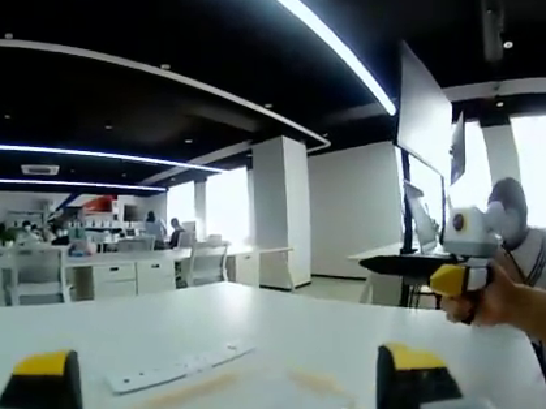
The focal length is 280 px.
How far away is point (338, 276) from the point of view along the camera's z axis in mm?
5685

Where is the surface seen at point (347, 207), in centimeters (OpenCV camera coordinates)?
(155.8, 5.0, 561.0)

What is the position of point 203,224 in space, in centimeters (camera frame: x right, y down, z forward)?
(-179.7, 52.1, 700.5)

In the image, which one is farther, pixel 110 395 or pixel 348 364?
pixel 348 364

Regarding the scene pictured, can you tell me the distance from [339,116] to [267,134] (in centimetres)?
148.8

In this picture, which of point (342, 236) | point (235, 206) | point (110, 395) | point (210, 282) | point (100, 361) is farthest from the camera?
point (235, 206)

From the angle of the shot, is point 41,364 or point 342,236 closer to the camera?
point 41,364

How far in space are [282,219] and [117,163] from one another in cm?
421.6

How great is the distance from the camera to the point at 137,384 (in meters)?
0.31

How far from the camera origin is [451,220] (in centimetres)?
31.2

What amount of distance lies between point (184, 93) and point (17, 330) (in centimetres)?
359.3

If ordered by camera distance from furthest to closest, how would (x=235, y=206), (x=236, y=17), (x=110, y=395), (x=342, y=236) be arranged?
(x=235, y=206)
(x=342, y=236)
(x=236, y=17)
(x=110, y=395)

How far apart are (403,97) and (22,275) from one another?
242.4 cm

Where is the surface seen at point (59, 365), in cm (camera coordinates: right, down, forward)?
(-7.5, 5.8, 6.3)

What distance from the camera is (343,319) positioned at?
66.9cm

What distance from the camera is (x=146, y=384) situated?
1.030ft

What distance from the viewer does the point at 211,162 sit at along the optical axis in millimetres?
6664

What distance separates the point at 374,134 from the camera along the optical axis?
516.4 centimetres

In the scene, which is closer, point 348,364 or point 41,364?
point 41,364

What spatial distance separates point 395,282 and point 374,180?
10.167ft

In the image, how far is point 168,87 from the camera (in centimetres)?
319.8

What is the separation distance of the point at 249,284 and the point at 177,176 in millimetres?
4480

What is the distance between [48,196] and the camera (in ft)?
19.57
